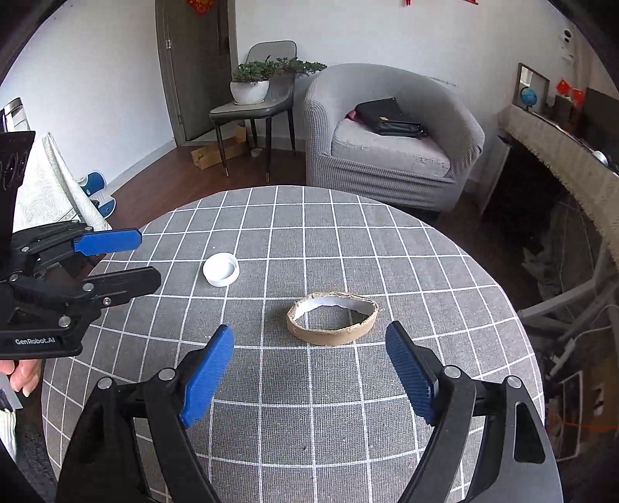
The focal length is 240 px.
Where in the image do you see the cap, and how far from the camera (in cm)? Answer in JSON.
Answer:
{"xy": [221, 270], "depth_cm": 19.8}

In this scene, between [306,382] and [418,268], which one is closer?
[306,382]

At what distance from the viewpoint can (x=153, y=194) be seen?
129.4 centimetres

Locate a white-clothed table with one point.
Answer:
(50, 194)

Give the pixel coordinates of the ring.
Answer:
(333, 317)

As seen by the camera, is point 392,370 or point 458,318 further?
point 458,318

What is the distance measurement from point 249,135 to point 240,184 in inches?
22.62

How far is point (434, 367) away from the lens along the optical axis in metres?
0.07

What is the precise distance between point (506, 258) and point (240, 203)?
1.28 metres

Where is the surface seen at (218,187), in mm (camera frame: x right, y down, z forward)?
(-533, -431, 1281)

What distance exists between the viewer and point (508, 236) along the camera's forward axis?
1.02 meters

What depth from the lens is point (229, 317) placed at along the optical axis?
0.17m

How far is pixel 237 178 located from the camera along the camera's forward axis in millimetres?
1333

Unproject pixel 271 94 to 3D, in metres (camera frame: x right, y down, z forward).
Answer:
(-0.227, -1.008, 1.168)

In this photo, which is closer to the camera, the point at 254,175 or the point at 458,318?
the point at 458,318

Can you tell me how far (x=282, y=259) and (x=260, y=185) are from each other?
1.16 m

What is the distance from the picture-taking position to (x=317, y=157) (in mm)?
862

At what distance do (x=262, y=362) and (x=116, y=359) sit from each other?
0.13 m

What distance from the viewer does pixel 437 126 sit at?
83.1cm

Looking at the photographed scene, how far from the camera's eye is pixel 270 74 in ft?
3.13
